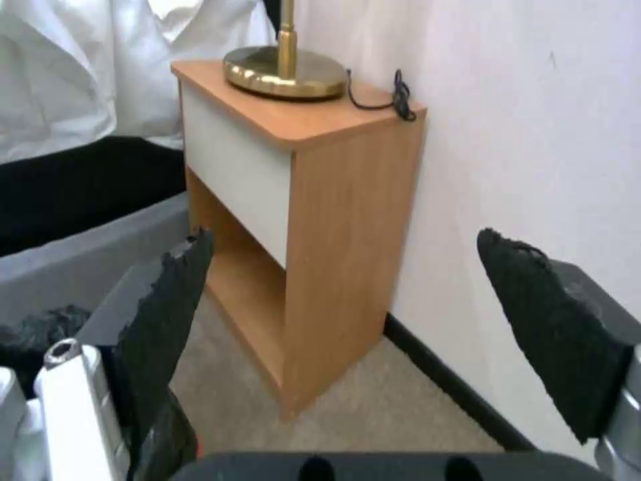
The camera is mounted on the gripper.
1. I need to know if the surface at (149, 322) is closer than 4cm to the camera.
No
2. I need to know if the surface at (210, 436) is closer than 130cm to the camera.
Yes
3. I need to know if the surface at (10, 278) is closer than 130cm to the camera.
Yes
